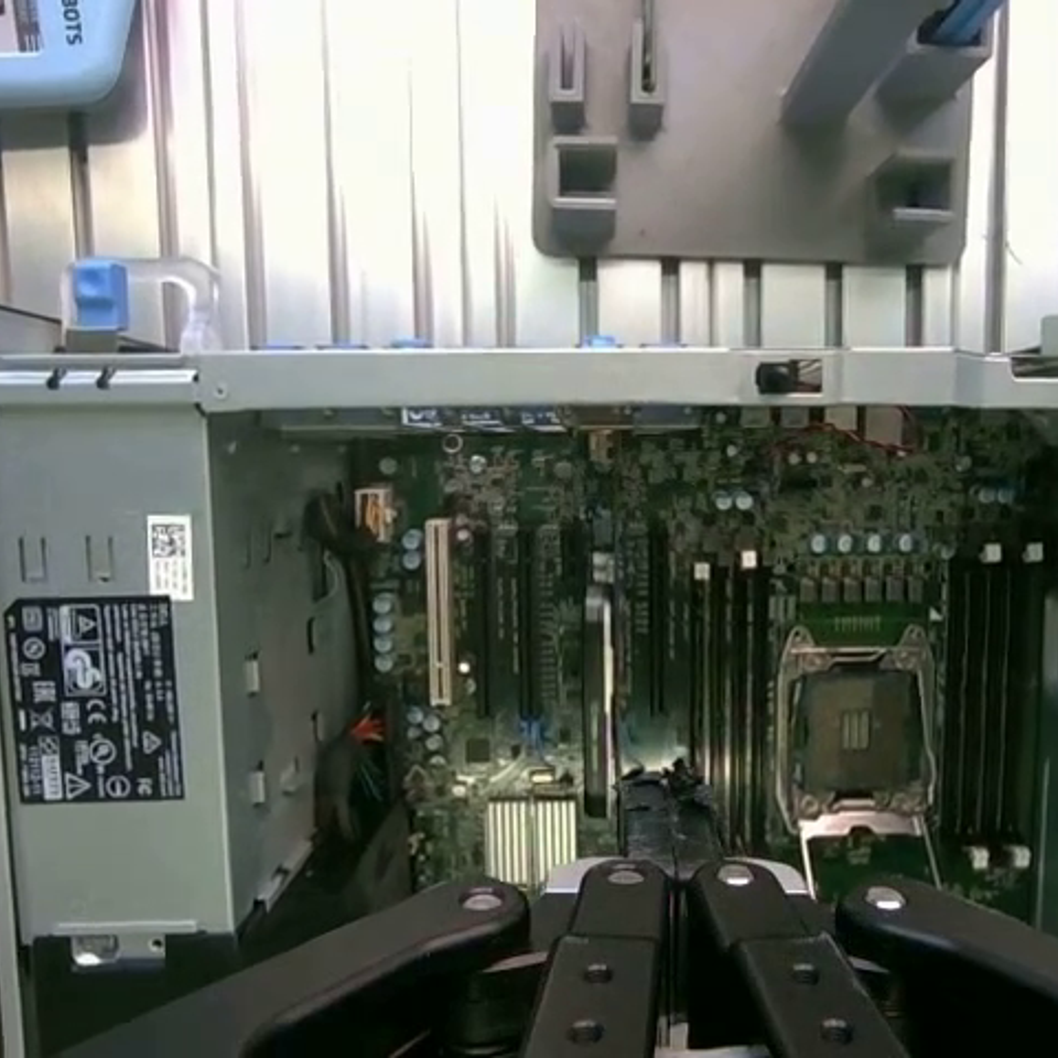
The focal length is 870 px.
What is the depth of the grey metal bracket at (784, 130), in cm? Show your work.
Physical size ≈ 20.6 cm
Endpoints: (537, 128), (969, 133)
Size in the image = sqrt((969 - 537)^2 + (133 - 128)^2) = 432 px
Distance = focal length * physical size / size in the image = 870 * 20.6 / 432 = 41.5 cm
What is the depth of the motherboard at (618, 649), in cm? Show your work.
Physical size ≈ 31.9 cm
Endpoints: (374, 642), (1037, 663)
Size in the image = sqrt((1037 - 374)^2 + (663 - 642)^2) = 663 px
Distance = focal length * physical size / size in the image = 870 * 31.9 / 663 = 41.9 cm
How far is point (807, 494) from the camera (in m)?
0.41
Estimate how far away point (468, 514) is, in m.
0.41
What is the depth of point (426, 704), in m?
0.41
